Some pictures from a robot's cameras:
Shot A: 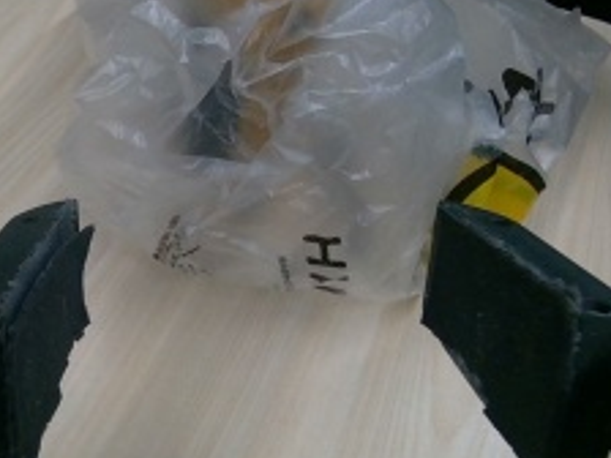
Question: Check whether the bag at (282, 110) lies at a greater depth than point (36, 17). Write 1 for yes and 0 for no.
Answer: 0

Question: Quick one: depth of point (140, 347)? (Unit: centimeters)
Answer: About 23.7 cm

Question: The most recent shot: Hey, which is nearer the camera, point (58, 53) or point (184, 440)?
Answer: Point (184, 440)

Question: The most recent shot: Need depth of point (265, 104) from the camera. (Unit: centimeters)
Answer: About 20.2 cm

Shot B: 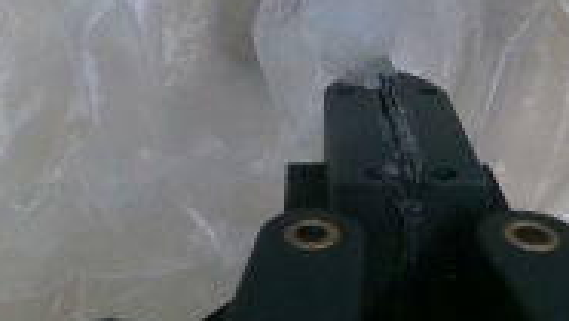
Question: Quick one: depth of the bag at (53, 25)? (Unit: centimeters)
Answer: About 14.1 cm

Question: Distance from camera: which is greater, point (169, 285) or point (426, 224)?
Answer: Point (169, 285)

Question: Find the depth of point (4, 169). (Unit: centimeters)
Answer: About 13.8 cm

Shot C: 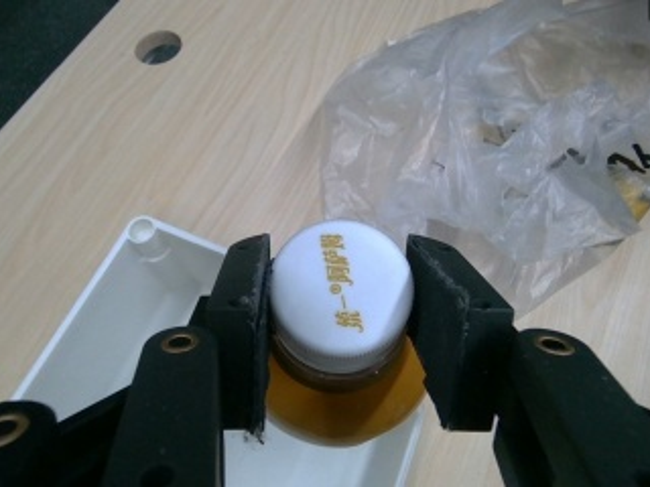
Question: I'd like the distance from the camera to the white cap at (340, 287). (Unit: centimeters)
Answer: About 9.1 cm

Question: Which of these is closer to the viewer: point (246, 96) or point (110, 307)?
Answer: Point (110, 307)

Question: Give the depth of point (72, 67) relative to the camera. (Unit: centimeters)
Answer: About 44.5 cm

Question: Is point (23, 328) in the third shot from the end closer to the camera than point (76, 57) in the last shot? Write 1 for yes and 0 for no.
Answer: 1

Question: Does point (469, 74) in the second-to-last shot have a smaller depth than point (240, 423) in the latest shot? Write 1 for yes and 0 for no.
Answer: 0

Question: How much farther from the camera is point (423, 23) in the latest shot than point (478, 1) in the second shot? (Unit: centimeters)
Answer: 31.3 cm

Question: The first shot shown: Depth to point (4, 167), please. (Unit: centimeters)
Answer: About 27.6 cm

